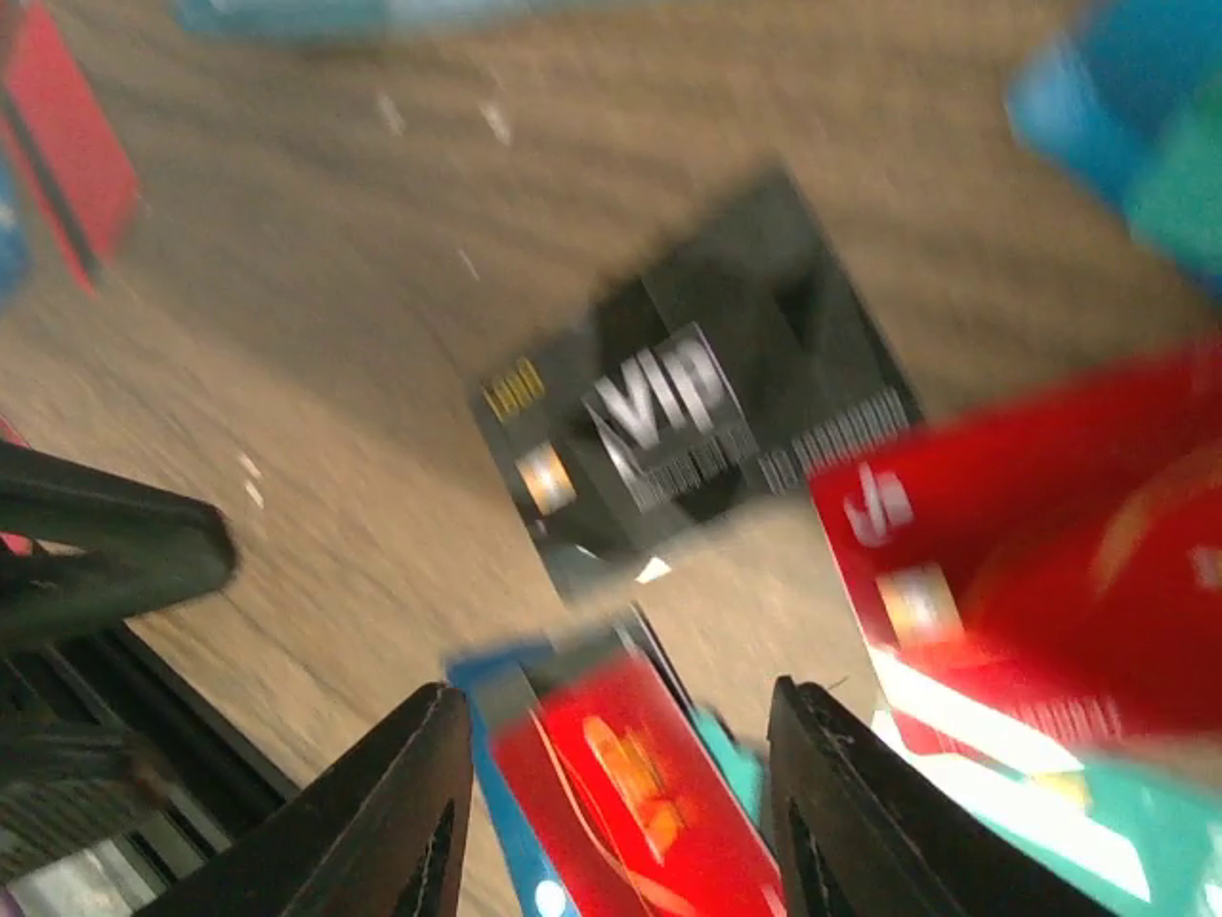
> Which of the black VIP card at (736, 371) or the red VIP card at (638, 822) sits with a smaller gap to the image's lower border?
the red VIP card
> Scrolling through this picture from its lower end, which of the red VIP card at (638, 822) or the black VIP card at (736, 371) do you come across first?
the red VIP card
